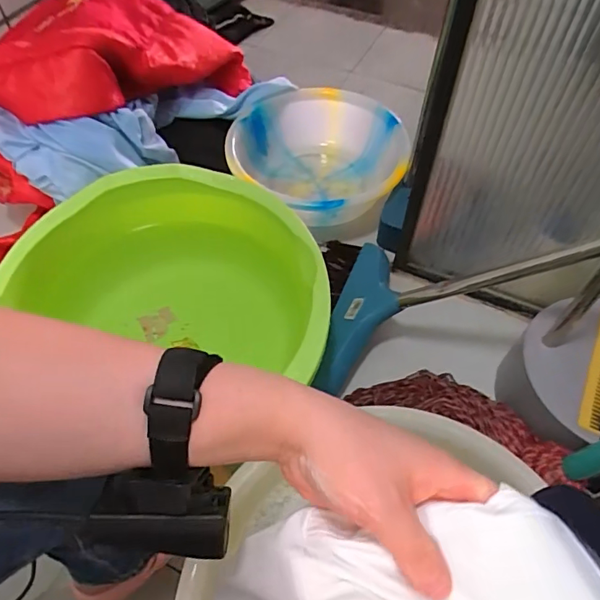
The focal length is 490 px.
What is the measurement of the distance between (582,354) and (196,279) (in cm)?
59.9

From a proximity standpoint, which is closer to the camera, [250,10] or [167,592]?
[167,592]

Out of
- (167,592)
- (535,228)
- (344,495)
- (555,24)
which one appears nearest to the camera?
(344,495)

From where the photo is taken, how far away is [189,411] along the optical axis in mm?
246

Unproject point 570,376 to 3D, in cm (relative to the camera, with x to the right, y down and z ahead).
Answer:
(36.7, 10.4, 66.1)

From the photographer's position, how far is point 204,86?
3.160ft

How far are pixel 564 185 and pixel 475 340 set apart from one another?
283 millimetres

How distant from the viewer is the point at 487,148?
68.2 cm

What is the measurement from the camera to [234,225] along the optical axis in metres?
0.796

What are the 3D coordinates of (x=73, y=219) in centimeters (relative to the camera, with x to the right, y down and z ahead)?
(-36.4, -13.0, 78.2)

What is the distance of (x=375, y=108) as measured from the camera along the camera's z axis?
3.330ft

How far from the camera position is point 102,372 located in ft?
0.809

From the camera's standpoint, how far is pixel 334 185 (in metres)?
1.027

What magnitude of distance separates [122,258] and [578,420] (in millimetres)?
719

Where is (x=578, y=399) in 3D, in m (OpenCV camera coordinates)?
(0.367, 0.131, 0.642)

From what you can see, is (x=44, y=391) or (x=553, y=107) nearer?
(x=44, y=391)

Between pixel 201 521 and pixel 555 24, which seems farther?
pixel 555 24

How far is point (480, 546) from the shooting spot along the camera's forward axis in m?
0.225

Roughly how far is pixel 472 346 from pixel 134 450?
0.690 meters

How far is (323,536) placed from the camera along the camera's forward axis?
0.841ft

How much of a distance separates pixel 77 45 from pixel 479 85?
0.606 meters

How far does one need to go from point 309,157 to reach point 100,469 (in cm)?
90.8

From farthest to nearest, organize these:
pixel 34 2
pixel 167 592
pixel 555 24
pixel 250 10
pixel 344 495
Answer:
pixel 250 10, pixel 34 2, pixel 167 592, pixel 555 24, pixel 344 495
